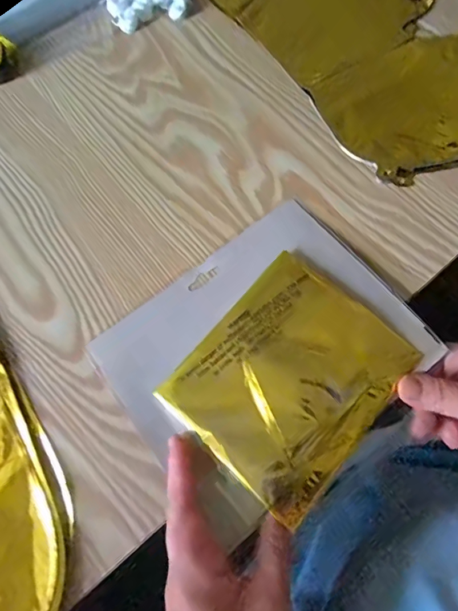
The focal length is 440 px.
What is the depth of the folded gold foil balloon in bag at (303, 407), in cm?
29.3
